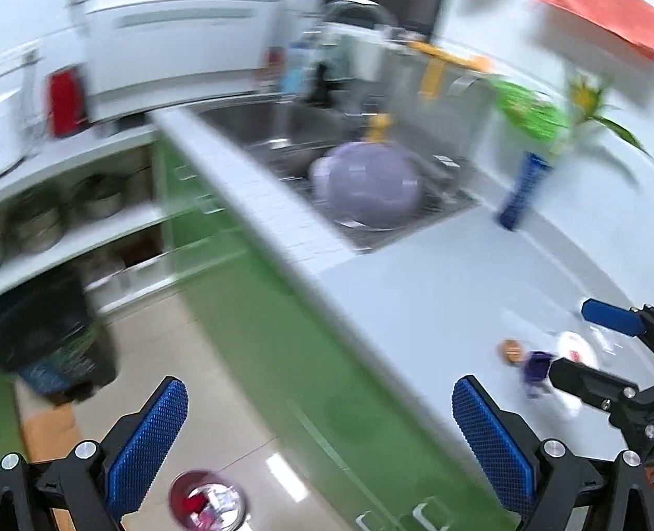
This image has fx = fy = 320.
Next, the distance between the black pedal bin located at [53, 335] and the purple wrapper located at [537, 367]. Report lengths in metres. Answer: Roughly 1.147 m
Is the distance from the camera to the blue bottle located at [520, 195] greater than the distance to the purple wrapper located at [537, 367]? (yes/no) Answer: Yes
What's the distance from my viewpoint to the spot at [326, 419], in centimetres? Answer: Roughly 54.2 cm
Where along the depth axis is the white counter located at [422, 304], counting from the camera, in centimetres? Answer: Roughly 40.1 cm
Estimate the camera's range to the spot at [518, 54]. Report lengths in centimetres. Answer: Roughly 49.8 cm
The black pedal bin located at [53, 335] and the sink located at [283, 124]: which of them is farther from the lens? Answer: The sink
